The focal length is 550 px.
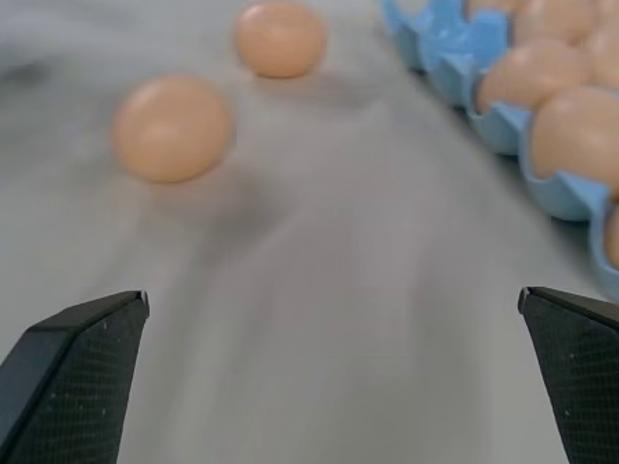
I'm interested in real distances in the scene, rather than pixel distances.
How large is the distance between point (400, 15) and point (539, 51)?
9.2 cm

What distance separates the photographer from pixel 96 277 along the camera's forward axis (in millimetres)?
190

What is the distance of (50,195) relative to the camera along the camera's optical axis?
218 mm

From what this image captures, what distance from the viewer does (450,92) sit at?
0.27m

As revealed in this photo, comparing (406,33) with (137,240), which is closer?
(137,240)

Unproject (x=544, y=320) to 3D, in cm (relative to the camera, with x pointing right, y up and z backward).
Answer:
(4.2, -1.6, -9.6)

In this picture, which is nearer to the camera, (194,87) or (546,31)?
(194,87)

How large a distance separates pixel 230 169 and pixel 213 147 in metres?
0.03

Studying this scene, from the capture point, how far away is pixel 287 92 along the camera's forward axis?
28.9 centimetres

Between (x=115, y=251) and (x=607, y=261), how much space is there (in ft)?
0.57

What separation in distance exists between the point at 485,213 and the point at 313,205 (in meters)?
0.07

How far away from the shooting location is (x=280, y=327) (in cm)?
17.9

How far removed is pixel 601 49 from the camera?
0.25 m

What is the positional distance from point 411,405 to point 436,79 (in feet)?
0.58

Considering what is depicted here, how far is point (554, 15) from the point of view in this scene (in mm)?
278

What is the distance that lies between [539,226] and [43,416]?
0.21 metres

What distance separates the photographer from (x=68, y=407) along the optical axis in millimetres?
68

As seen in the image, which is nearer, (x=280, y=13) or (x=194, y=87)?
(x=194, y=87)

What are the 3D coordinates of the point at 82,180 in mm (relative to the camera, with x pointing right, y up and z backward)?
(-93, 21, -226)

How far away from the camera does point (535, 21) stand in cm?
28.0

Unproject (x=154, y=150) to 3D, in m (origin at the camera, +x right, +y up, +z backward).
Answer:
(-0.055, 0.029, -0.198)
